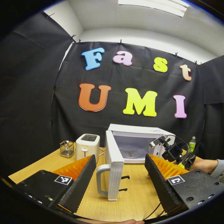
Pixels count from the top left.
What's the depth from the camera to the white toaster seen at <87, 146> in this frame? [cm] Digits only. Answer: 46.2
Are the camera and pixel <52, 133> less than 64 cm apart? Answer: No.
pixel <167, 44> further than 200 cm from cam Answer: No.
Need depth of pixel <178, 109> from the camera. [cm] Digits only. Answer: 87.2
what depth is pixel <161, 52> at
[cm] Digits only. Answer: 95.5
